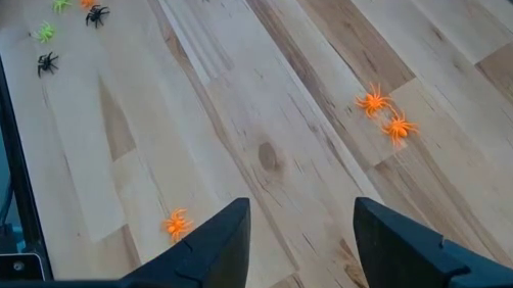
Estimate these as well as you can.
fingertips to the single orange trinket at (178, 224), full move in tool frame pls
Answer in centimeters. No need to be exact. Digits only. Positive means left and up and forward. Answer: (+10, -12, +18)
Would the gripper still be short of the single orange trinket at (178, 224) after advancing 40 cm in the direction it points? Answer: no
